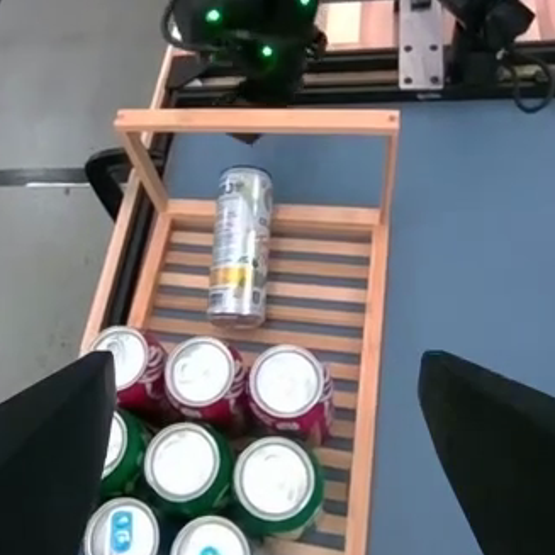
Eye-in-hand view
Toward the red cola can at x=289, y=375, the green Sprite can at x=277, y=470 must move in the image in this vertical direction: up.
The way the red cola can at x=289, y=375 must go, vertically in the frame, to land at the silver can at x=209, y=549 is down.
